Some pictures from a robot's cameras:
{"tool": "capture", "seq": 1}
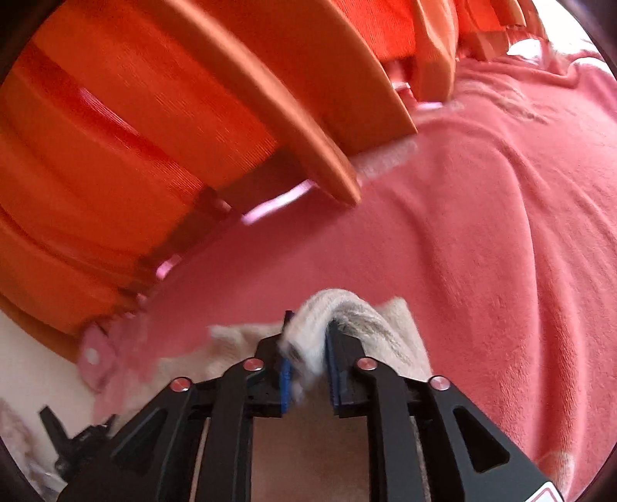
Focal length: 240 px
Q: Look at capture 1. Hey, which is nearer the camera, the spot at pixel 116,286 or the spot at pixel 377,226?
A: The spot at pixel 377,226.
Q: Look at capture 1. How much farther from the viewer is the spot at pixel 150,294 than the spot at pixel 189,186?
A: 4.5 inches.
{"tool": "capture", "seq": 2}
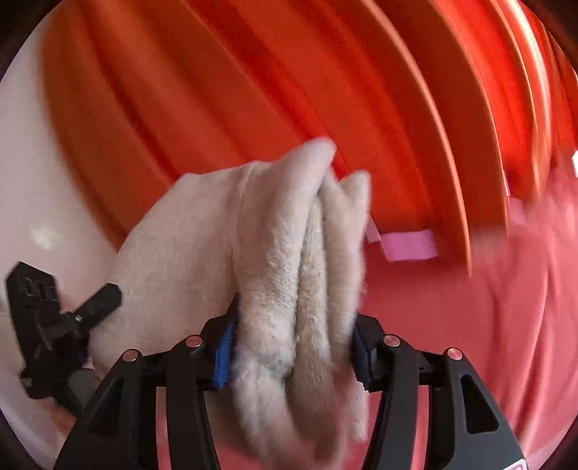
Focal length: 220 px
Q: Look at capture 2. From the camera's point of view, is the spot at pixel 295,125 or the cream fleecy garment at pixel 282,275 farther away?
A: The spot at pixel 295,125.
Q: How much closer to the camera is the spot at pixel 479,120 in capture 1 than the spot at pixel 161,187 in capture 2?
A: 8.7 inches.
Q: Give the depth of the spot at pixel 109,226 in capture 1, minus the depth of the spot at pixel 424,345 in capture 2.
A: 4.2 inches.
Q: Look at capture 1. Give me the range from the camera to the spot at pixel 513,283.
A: 5.4 inches.
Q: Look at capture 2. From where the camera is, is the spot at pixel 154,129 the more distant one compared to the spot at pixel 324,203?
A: Yes.
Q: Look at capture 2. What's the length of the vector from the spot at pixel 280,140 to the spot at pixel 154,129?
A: 12.3 inches.
